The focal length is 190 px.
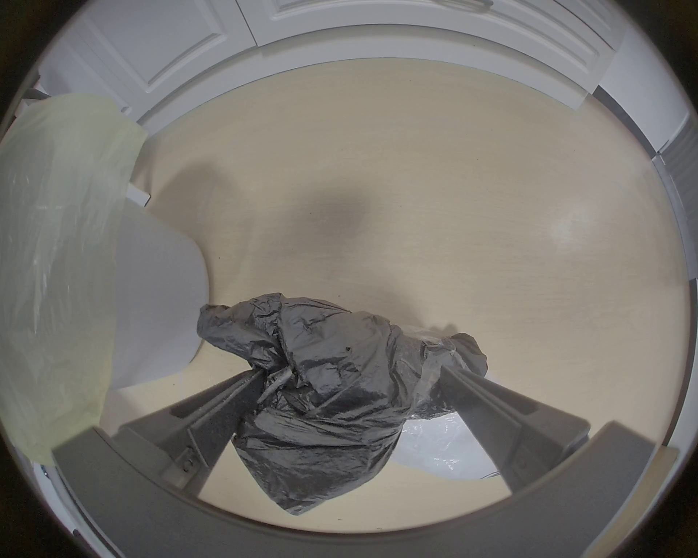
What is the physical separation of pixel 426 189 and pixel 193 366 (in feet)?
1.061

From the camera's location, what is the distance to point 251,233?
18.9 centimetres

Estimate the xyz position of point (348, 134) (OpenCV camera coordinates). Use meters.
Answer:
(-0.001, -0.179, 0.199)

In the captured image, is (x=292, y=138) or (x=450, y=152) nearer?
(x=450, y=152)

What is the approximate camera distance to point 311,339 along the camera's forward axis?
0.244 feet

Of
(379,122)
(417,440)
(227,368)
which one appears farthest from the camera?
(379,122)

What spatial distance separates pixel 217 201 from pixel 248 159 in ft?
0.238

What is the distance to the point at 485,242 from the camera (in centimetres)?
15.2

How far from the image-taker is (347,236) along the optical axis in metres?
0.171

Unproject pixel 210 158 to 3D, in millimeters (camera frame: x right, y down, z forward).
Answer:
(-230, -200, 235)

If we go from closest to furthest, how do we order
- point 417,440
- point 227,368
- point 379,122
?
point 417,440, point 227,368, point 379,122

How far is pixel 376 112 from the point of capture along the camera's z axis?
0.667 feet

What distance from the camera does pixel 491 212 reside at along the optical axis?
157 millimetres

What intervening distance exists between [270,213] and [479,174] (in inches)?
9.27

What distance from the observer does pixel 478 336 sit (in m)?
0.138

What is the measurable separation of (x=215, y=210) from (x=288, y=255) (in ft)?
0.446

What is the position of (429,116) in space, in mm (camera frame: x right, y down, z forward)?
(109, -218, 192)

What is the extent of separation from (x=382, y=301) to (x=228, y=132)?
374 millimetres

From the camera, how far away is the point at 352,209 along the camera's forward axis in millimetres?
177

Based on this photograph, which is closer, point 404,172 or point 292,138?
point 404,172

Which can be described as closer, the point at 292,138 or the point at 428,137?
the point at 428,137

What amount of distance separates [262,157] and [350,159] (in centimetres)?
12.4

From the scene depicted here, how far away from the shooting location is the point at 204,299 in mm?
170
